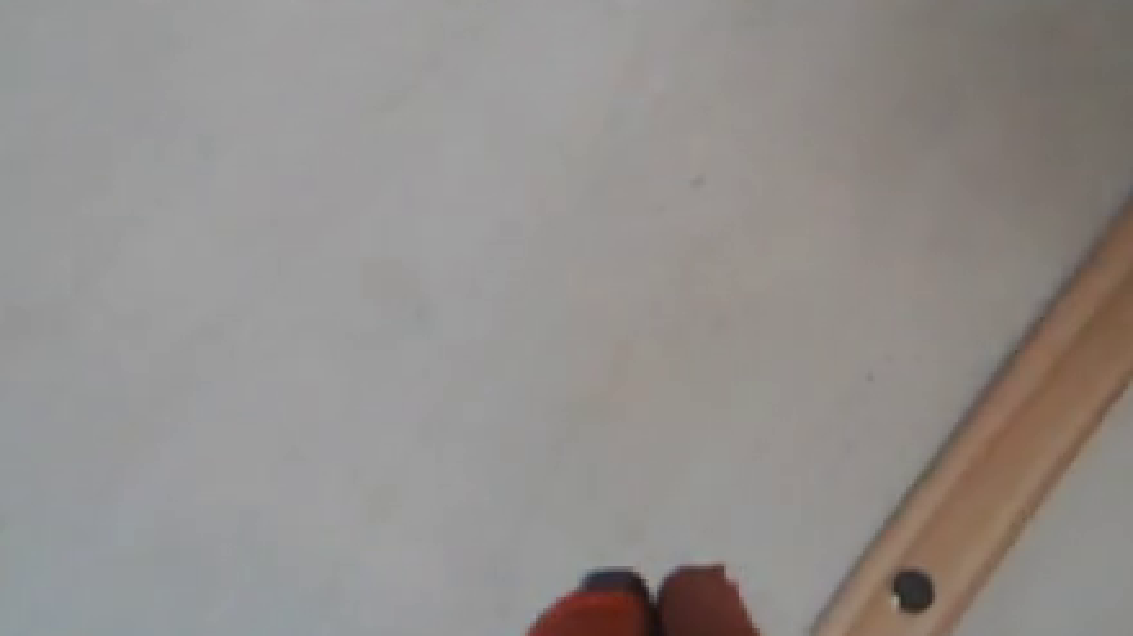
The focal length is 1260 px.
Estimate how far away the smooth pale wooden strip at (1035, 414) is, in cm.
22.2
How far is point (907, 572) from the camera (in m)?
0.223
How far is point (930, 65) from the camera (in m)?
0.239
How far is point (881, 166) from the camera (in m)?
0.235
